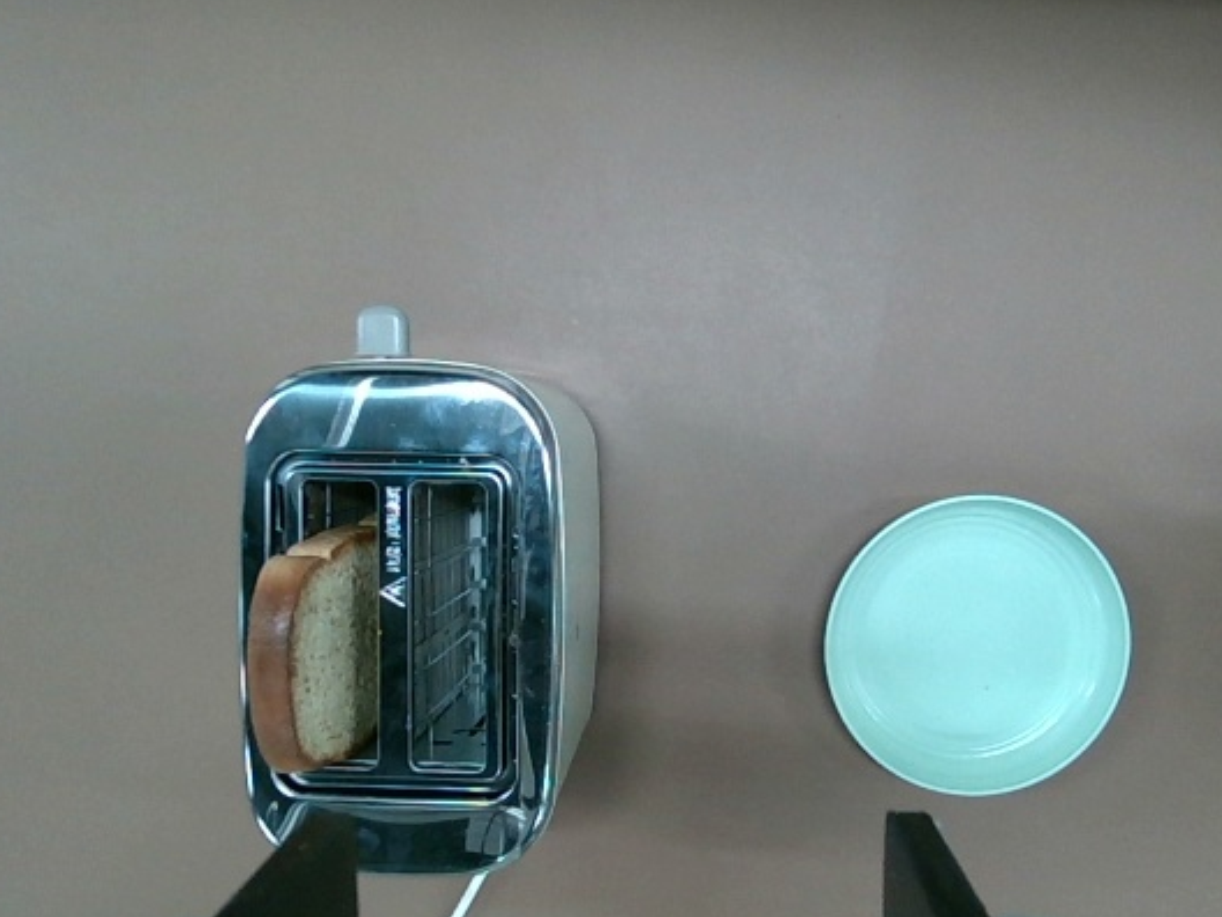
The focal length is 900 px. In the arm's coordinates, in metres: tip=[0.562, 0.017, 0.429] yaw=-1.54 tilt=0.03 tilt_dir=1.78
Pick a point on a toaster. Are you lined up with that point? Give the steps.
Toaster: at (470, 459)
Going straight down, the gripper lands at: (685, 525)
Error right in the picture: about -0.093 m
Error up in the picture: about 0.056 m
Picture right, in the arm's axes = (cos(yaw), sin(yaw)) = (cos(-1.54), sin(-1.54)) = (0.031, -1.000)
Picture up, in the arm's axes = (-sin(yaw), cos(yaw)) = (1.000, 0.031)
Move = error right * picture right + error up * picture up = -0.093 * (0.031, -1.000) + 0.056 * (1.000, 0.031) = (0.053, 0.095) m
Goal = tip + move = (0.562, 0.017) + (0.053, 0.095) = (0.615, 0.112) m
Distance to move = sqrt(0.053^2 + 0.095^2) = 0.109 m
Lined up (within 0.02 m)? 0.109 >= 0.02, so no
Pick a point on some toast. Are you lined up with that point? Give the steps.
Toast: at (311, 621)
Going straight down, the gripper lands at: (685, 525)
Error right in the picture: about -0.158 m
Error up in the picture: about -0.012 m
Picture right, in the arm's axes = (cos(yaw), sin(yaw)) = (cos(-1.54), sin(-1.54)) = (0.031, -1.000)
Picture up, in the arm's axes = (-sin(yaw), cos(yaw)) = (1.000, 0.031)
Move = error right * picture right + error up * picture up = -0.158 * (0.031, -1.000) + (-0.012) * (1.000, 0.031) = (-0.017, 0.158) m
Goal = tip + move = (0.562, 0.017) + (-0.017, 0.158) = (0.545, 0.175) m
Distance to move = sqrt((-0.017)^2 + 0.158^2) = 0.159 m
Lined up (within 0.02 m)? 0.159 >= 0.02, so no
